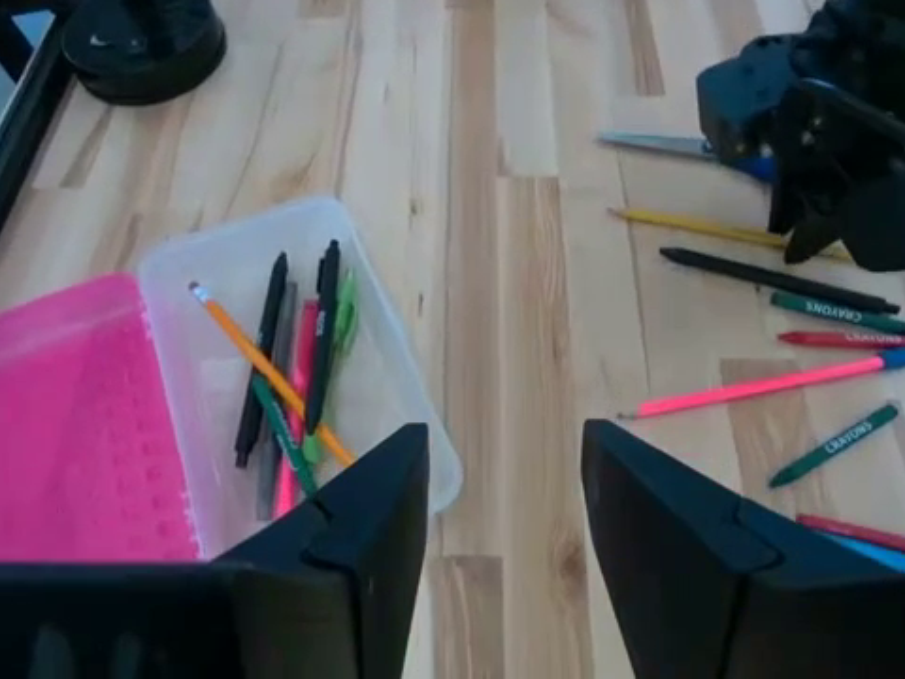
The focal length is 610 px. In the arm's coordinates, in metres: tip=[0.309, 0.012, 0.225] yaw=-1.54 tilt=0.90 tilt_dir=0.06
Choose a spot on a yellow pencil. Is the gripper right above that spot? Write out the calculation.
Yellow pencil: at (253, 355)
Going straight down, the gripper lands at: (495, 623)
Error right in the image ≈ -0.136 m
Error up in the image ≈ 0.140 m
Image right, in the arm's axes = (cos(yaw), sin(yaw)) = (cos(-1.54), sin(-1.54)) = (0.031, -1.000)
Image up, in the arm's axes = (-sin(yaw), cos(yaw)) = (1.000, 0.031)
Move = error right · image right + error up · image up = -0.136 · (0.031, -1.000) + 0.140 · (1.000, 0.031) = (0.136, 0.140) m
Target = tip + move = (0.309, 0.012) + (0.136, 0.140) = (0.445, 0.152) m
Distance to move = √(0.136² + 0.140²) = 0.195 m
Lined up (within 0.02 m)? 0.195 ≥ 0.02, so no
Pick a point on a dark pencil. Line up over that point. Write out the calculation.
Dark pencil: at (681, 255)
Going straight down, the gripper lands at: (495, 623)
Error right in the image ≈ 0.128 m
Error up in the image ≈ 0.216 m
Image right, in the arm's axes = (cos(yaw), sin(yaw)) = (cos(-1.54), sin(-1.54)) = (0.031, -1.000)
Image up, in the arm's axes = (-sin(yaw), cos(yaw)) = (1.000, 0.031)
Move = error right · image right + error up · image up = 0.128 · (0.031, -1.000) + 0.216 · (1.000, 0.031) = (0.220, -0.121) m
Target = tip + move = (0.309, 0.012) + (0.220, -0.121) = (0.529, -0.109) m
Distance to move = √(0.220² + (-0.121)²) = 0.251 m
Lined up before the move (within 0.02 m)? 0.251 ≥ 0.02, so no
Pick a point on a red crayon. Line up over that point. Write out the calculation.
Red crayon: at (839, 340)
Going straight down, the gripper lands at: (495, 623)
Error right in the image ≈ 0.212 m
Error up in the image ≈ 0.153 m
Image right, in the arm's axes = (cos(yaw), sin(yaw)) = (cos(-1.54), sin(-1.54)) = (0.031, -1.000)
Image up, in the arm's axes = (-sin(yaw), cos(yaw)) = (1.000, 0.031)
Move = error right · image right + error up · image up = 0.212 · (0.031, -1.000) + 0.153 · (1.000, 0.031) = (0.160, -0.207) m
Target = tip + move = (0.309, 0.012) + (0.160, -0.207) = (0.469, -0.195) m
Distance to move = √(0.160² + (-0.207)²) = 0.262 m
Lined up before the move (within 0.02 m)? 0.262 ≥ 0.02, so no
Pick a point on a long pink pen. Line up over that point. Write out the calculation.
Long pink pen: at (890, 359)
Going straight down, the gripper lands at: (495, 623)
Error right in the image ≈ 0.235 m
Error up in the image ≈ 0.138 m
Image right, in the arm's axes = (cos(yaw), sin(yaw)) = (cos(-1.54), sin(-1.54)) = (0.031, -1.000)
Image up, in the arm's axes = (-sin(yaw), cos(yaw)) = (1.000, 0.031)
Move = error right · image right + error up · image up = 0.235 · (0.031, -1.000) + 0.138 · (1.000, 0.031) = (0.145, -0.231) m
Target = tip + move = (0.309, 0.012) + (0.145, -0.231) = (0.454, -0.219) m
Distance to move = √(0.145² + (-0.231)²) = 0.273 m
Lined up before the move (within 0.02 m)? 0.273 ≥ 0.02, so no
